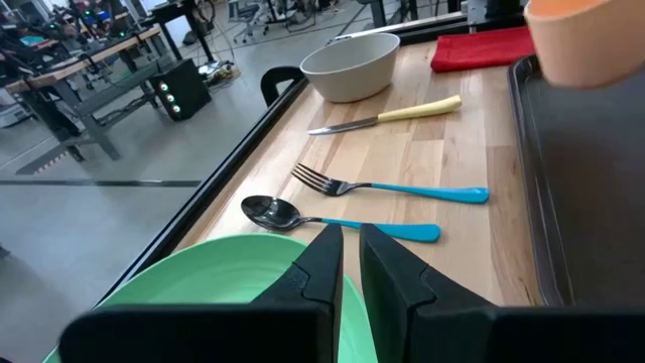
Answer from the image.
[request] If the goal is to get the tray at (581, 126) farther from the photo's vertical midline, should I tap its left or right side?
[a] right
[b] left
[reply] b
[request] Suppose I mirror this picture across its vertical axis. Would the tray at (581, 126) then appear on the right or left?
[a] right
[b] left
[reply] b
